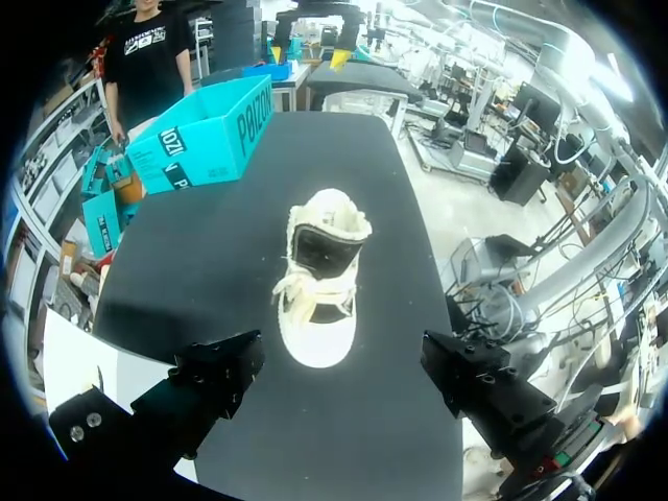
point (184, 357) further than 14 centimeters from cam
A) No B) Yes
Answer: A
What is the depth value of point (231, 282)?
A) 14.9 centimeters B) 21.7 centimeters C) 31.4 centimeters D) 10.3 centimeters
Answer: C
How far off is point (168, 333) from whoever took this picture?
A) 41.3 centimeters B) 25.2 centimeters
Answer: B
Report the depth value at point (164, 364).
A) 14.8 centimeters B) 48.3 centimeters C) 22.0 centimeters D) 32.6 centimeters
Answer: C
